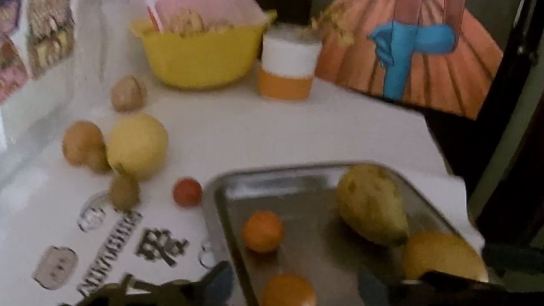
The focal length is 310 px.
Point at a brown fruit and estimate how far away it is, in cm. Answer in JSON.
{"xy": [81, 148], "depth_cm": 24.8}
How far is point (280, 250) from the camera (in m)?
0.23
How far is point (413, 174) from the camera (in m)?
0.34
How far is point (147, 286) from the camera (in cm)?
18.3
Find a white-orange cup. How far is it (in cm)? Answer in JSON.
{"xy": [288, 67], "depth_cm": 40.1}
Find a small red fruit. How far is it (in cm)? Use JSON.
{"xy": [187, 191], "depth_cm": 24.2}
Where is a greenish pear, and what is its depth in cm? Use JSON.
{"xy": [370, 205], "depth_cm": 22.8}
